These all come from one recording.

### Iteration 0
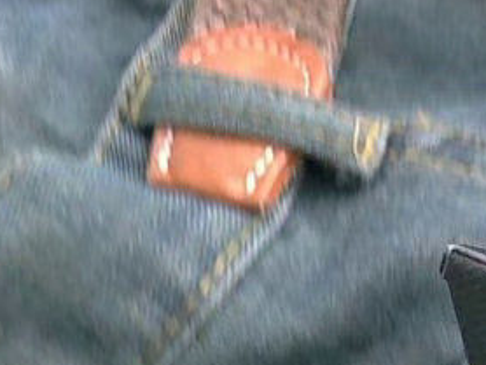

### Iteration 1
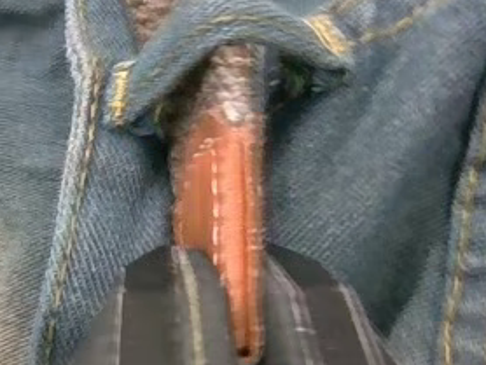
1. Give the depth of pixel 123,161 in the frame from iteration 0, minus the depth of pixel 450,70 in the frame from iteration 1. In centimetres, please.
2.9
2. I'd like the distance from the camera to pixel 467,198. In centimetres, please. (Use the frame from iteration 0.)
13.7
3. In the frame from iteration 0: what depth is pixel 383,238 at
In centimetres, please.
12.9
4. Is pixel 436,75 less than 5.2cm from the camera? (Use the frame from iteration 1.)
No.
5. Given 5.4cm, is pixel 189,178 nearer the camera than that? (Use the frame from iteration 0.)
No.
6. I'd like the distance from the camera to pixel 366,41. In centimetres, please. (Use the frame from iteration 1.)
11.0
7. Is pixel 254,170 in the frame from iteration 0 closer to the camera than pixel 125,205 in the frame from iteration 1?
No.
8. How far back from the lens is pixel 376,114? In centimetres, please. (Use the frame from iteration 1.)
10.5
